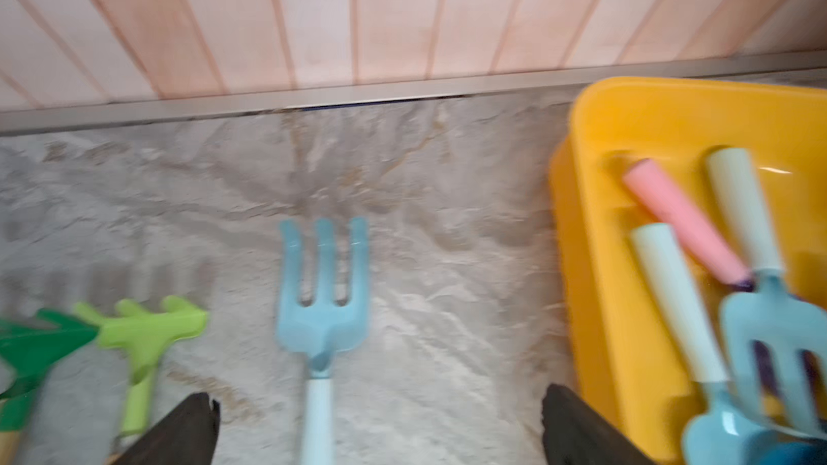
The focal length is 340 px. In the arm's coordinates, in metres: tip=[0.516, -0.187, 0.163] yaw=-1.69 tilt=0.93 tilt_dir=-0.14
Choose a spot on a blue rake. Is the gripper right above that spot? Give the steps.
Blue rake: at (323, 314)
Spot straight below the gripper: (371, 394)
Gap right in the image ~ -0.034 m
Gap up in the image ~ 0.047 m
Image right, in the arm's axes = (cos(yaw), sin(yaw)) = (cos(-1.69), sin(-1.69)) = (-0.119, -0.993)
Image up, in the arm's axes = (-sin(yaw), cos(yaw)) = (0.993, -0.119)
Move = gap right * image right + gap up * image up = -0.034 * (-0.119, -0.993) + 0.047 * (0.993, -0.119) = (0.051, 0.028) m
New position = tip + move = (0.516, -0.187) + (0.051, 0.028) = (0.567, -0.159) m
Distance to move = sqrt(0.051**2 + 0.028**2) = 0.058 m
Lined up (within 0.02 m)? 0.058 >= 0.02, so no
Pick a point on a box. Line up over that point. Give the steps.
Box: at (584, 223)
Spot straight below the gripper: (371, 394)
Gap right in the image ~ 0.128 m
Gap up in the image ~ 0.087 m
Image right, in the arm's axes = (cos(yaw), sin(yaw)) = (cos(-1.69), sin(-1.69)) = (-0.119, -0.993)
Image up, in the arm's axes = (-sin(yaw), cos(yaw)) = (0.993, -0.119)
Move = gap right * image right + gap up * image up = 0.128 * (-0.119, -0.993) + 0.087 * (0.993, -0.119) = (0.071, -0.137) m
New position = tip + move = (0.516, -0.187) + (0.071, -0.137) = (0.587, -0.324) m
Distance to move = sqrt(0.071**2 + (-0.137)**2) = 0.154 m
Lined up before moving (within 0.02 m)? 0.154 >= 0.02, so no
